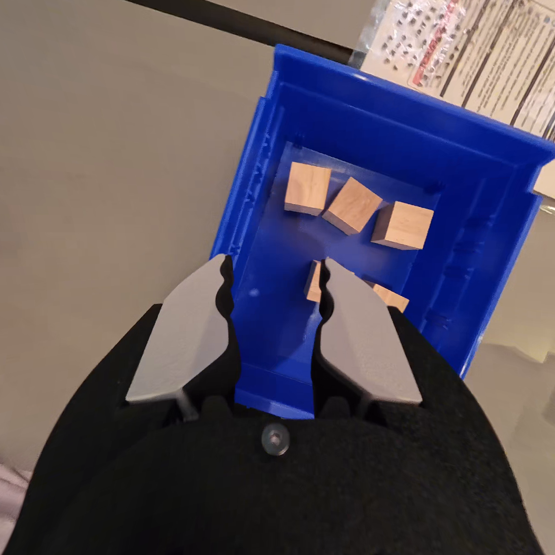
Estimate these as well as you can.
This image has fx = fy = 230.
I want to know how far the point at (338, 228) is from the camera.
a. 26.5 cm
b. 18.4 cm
a.

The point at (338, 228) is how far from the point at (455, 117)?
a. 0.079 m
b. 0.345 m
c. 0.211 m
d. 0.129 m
d.

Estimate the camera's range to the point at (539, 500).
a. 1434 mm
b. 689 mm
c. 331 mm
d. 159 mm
c.

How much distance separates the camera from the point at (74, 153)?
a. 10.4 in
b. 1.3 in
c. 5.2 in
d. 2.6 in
a.

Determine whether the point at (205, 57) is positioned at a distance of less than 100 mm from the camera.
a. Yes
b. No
b.

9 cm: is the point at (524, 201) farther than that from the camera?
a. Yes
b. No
a.

